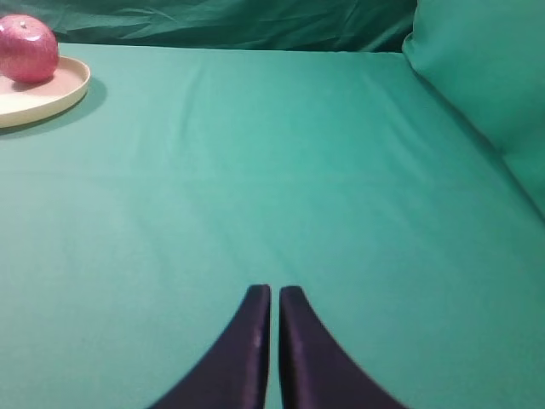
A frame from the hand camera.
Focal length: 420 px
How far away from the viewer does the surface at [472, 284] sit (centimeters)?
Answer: 30.1cm
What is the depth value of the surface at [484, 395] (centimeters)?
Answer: 23.7cm
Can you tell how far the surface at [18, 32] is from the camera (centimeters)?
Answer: 48.6cm
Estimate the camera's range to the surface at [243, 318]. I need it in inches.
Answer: 3.8in
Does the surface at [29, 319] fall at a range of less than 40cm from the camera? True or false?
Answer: True
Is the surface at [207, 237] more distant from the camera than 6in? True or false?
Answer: True
